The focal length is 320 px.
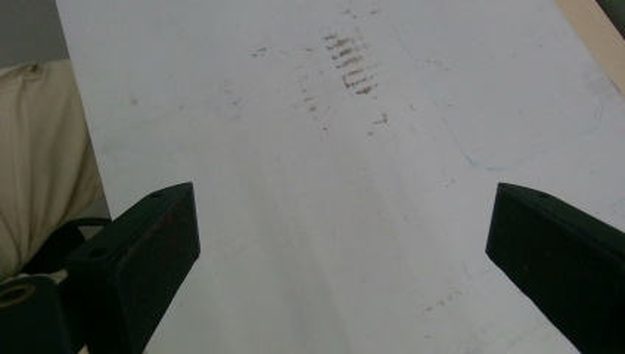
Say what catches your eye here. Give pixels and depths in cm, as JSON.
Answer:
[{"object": "beige trouser leg", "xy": [36, 164], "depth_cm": 39.5}, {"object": "smudged white sheet", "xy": [310, 183], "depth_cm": 27.3}]

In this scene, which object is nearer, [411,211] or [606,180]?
[411,211]

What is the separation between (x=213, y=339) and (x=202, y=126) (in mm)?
170

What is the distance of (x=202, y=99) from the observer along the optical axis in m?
0.28

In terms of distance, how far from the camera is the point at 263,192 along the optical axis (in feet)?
0.87

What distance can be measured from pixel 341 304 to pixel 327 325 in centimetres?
1.8

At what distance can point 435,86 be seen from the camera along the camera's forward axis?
31.4 centimetres

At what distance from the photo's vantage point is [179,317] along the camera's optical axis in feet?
0.77

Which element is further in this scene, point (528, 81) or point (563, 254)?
point (528, 81)

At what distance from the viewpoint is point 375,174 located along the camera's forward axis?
28.1 cm

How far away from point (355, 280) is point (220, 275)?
0.347 feet

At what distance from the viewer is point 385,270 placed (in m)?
0.26

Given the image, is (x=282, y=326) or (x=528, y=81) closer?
(x=282, y=326)

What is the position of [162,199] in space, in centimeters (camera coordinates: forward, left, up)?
(8.2, 3.8, -0.6)

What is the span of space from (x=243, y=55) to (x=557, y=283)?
0.956 ft

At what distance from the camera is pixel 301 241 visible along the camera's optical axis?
259mm

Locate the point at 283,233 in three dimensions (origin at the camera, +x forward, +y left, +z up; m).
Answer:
(0.259, 0.023, -0.046)

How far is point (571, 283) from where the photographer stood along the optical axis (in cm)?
6.9
